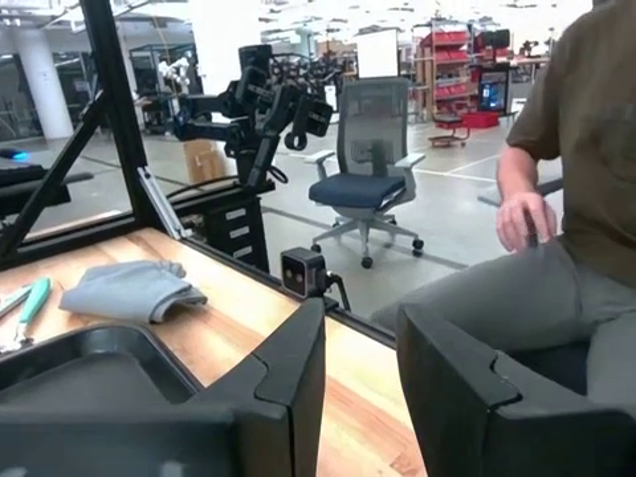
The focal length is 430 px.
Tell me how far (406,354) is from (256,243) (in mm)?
873

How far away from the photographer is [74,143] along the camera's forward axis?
0.691m

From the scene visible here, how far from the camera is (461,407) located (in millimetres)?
67

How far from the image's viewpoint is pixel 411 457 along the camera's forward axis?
0.275 m

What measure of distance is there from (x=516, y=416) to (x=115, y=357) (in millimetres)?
422

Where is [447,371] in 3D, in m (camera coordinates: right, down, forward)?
(0.022, 0.022, 0.072)

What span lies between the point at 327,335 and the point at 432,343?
13.53 inches

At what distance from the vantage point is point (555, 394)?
6.1 cm

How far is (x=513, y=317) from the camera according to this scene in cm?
58.3

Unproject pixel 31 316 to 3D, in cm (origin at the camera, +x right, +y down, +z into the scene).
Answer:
(-33.0, 8.9, 49.1)

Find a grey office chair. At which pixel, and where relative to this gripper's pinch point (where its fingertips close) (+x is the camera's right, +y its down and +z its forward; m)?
(369, 146), offset (0.253, -0.496, 2.113)

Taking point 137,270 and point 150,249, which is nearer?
point 137,270

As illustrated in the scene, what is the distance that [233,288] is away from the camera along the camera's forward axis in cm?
52.9

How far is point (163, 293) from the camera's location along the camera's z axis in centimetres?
45.3

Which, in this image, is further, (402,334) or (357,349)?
(357,349)

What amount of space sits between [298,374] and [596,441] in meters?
0.040

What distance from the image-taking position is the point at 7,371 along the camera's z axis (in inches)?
14.86

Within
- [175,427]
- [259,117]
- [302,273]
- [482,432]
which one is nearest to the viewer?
[175,427]
